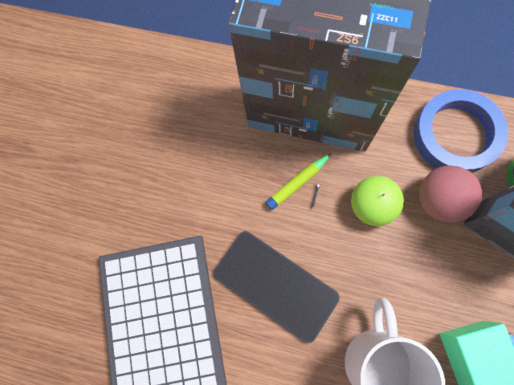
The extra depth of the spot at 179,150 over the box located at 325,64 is 7.3 in.
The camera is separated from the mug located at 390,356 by 18.5 in.
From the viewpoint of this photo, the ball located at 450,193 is 17.8 in away.
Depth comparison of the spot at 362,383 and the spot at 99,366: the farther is the spot at 99,366.
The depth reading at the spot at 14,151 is 22.2 in.
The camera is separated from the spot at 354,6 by 13.3 in.
